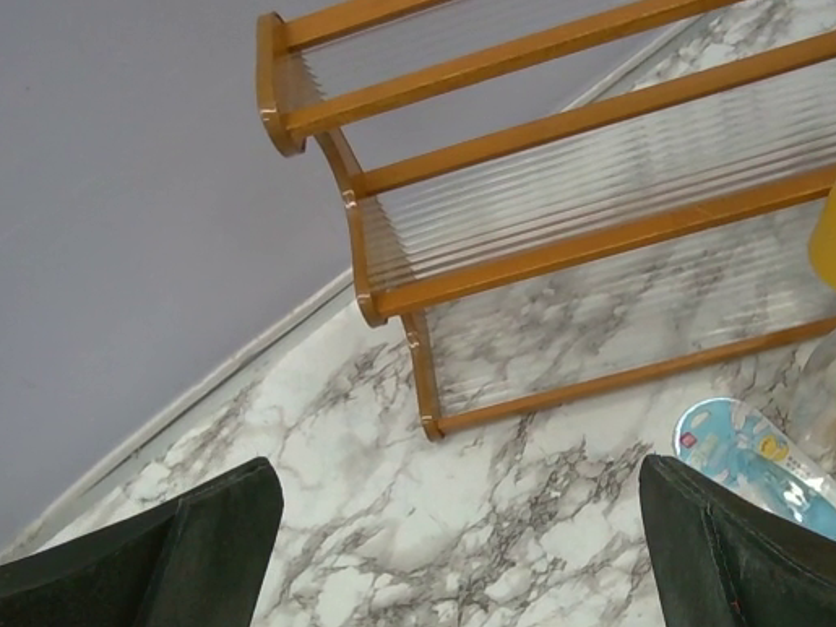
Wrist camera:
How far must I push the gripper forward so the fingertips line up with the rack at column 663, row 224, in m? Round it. 0.29
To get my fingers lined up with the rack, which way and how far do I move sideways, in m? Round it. 0.13 to the right
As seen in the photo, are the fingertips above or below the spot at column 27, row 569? above
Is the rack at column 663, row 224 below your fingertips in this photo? no
